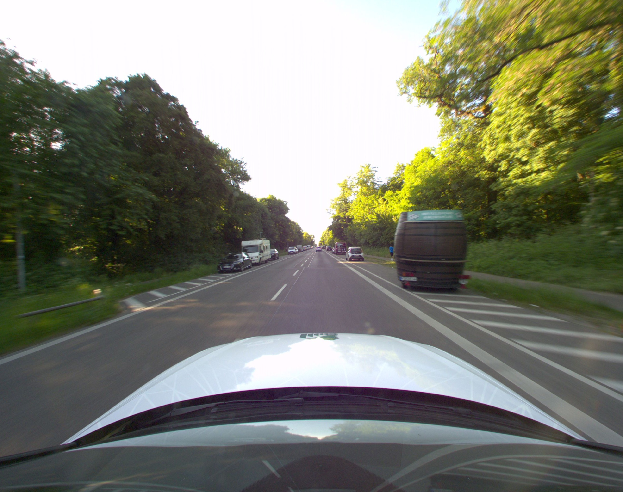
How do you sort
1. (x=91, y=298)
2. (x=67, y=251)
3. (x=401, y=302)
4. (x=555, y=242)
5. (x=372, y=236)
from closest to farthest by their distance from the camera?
1. (x=401, y=302)
2. (x=91, y=298)
3. (x=555, y=242)
4. (x=67, y=251)
5. (x=372, y=236)

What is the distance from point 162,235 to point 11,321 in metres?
12.6

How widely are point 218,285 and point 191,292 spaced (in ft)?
4.79

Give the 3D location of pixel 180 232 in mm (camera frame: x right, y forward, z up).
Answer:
(-10175, 17464, 901)

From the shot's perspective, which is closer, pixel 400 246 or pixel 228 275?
pixel 400 246

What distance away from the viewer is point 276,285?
9.40 metres

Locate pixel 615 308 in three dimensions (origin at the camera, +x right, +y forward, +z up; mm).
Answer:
(7030, 5475, -1474)

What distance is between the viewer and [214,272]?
17.5 metres

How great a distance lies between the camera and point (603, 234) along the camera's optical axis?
9.39 m

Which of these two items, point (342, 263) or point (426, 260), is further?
point (342, 263)

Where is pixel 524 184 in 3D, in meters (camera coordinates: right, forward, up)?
(13.30, 14.89, 3.78)

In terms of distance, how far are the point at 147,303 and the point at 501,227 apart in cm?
2482

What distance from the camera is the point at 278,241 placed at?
7862 centimetres

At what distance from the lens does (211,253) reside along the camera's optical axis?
2827 cm

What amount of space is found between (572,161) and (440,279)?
18.3 feet

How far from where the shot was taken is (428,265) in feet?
24.2

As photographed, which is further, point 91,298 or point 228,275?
point 228,275

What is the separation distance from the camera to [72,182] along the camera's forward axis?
40.1ft

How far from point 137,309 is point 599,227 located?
1691 centimetres

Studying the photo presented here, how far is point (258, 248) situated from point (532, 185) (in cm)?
2164

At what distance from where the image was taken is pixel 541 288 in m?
6.38

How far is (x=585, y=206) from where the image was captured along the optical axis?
9.45 meters

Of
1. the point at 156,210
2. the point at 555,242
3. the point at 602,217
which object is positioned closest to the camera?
the point at 602,217
